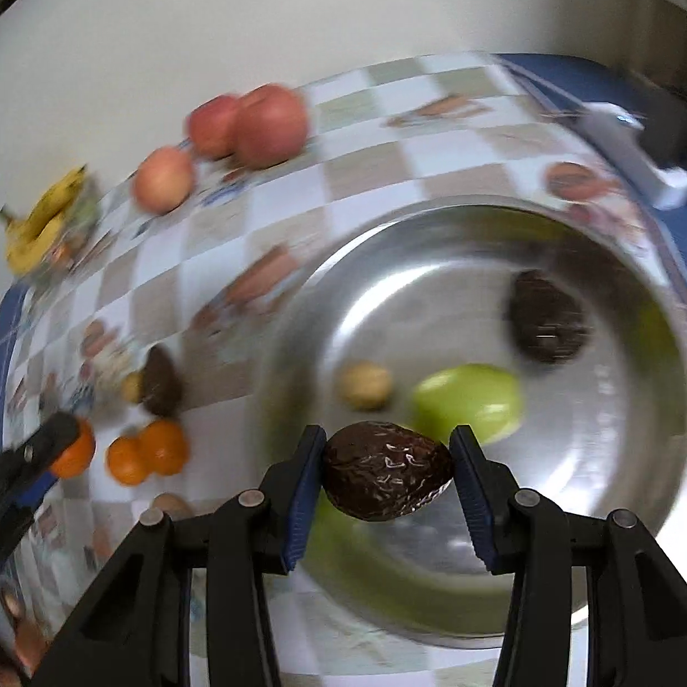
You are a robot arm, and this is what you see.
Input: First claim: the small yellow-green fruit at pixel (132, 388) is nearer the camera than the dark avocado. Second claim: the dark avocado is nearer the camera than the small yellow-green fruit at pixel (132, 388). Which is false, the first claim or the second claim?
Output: the first claim
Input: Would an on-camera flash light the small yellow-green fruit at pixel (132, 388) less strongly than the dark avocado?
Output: yes
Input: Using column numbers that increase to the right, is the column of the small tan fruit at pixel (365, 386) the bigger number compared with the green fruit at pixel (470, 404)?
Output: no
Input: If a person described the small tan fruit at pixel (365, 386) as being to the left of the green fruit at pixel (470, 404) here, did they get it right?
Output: yes
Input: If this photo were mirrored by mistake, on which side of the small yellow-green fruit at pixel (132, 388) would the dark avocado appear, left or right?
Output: left
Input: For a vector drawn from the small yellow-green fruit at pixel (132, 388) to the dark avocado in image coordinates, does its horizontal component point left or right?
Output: right
